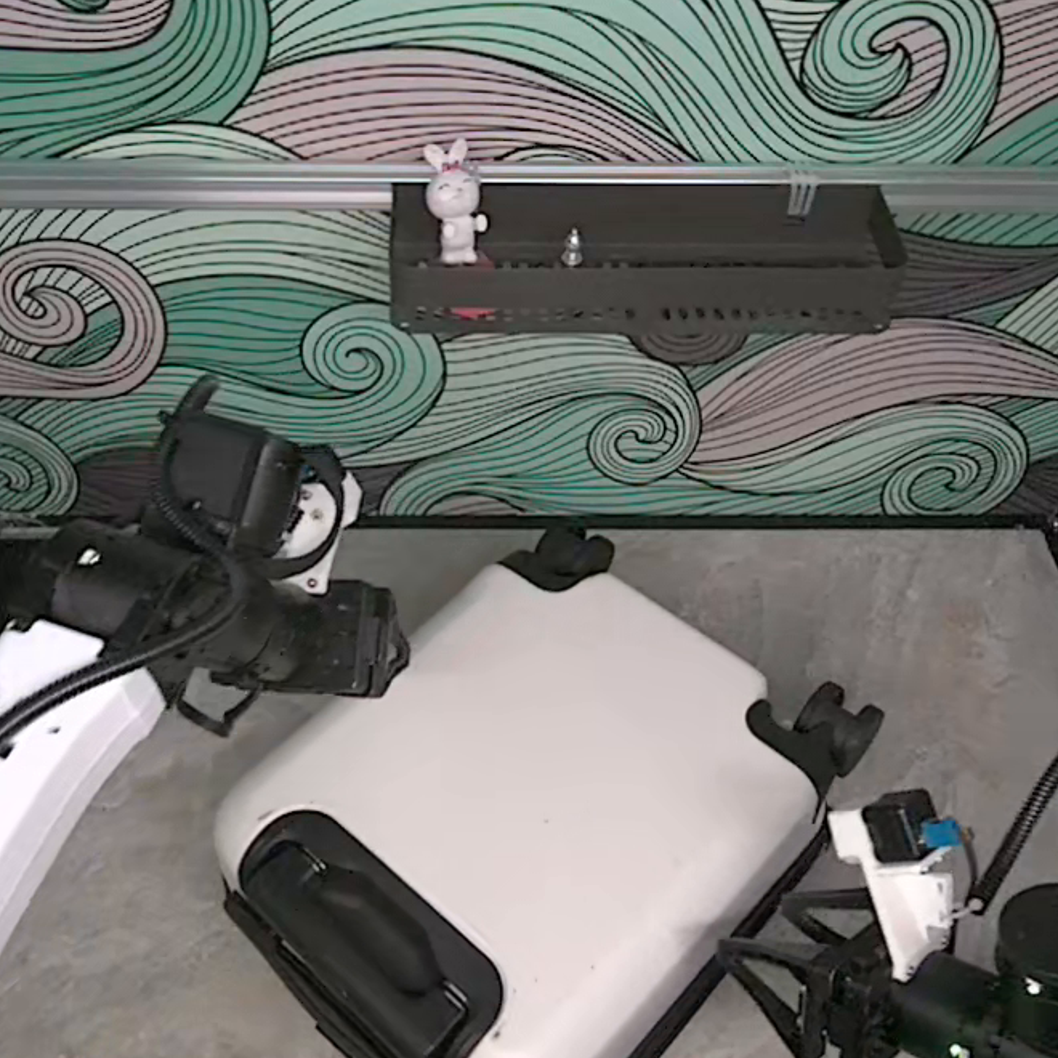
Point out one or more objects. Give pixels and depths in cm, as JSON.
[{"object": "white pink bunny figurine", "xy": [452, 188], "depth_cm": 90.1}]
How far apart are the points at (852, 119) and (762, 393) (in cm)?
28.4
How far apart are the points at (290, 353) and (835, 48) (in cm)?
53.8
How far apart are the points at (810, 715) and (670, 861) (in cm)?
16.8
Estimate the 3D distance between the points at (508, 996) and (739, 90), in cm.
71.4
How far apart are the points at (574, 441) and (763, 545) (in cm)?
23.0
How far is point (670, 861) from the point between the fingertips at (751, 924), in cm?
6.7
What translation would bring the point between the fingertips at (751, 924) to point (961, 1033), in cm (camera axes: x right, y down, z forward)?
7.7, 2.4, -11.4
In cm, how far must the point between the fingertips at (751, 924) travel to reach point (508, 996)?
15.1
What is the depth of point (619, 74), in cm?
91.8
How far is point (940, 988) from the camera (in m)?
0.595
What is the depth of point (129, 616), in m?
0.498
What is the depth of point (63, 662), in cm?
48.9
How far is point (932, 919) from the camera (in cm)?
60.8
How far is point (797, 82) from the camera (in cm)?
92.5
